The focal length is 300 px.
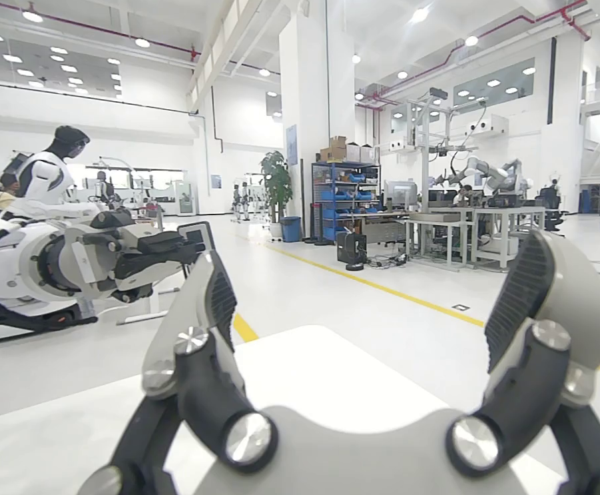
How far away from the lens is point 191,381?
0.078 metres

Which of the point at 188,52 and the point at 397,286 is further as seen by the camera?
the point at 188,52

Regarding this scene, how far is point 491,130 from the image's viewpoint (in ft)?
17.535

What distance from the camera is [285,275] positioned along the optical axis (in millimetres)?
3707

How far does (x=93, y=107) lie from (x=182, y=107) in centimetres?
158.7

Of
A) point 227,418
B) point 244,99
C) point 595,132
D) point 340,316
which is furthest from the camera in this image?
point 244,99

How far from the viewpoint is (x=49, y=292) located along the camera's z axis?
363mm

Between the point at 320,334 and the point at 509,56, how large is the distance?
7405mm

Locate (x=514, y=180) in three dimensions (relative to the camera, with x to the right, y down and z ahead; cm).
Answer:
(278.2, -87.1, 328.5)

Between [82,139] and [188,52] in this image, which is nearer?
[82,139]

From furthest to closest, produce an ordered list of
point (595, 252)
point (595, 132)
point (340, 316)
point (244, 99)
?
1. point (244, 99)
2. point (595, 132)
3. point (595, 252)
4. point (340, 316)

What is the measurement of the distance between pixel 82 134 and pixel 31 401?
185.7 centimetres

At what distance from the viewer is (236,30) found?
18.027 feet

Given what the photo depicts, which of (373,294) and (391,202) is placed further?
(391,202)

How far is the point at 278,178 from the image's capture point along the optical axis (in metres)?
5.857

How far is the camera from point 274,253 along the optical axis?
4.828 m

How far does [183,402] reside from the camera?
7.7 centimetres

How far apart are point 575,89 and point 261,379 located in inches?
282.77

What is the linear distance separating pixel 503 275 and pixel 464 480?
12.999 feet

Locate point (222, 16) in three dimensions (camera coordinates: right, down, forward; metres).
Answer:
(-1.379, -4.381, 5.824)

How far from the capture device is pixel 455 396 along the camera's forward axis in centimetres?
141.0

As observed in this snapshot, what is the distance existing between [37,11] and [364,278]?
7.756m

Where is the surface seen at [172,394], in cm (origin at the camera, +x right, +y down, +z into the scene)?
(-2.9, 3.5, 8.3)
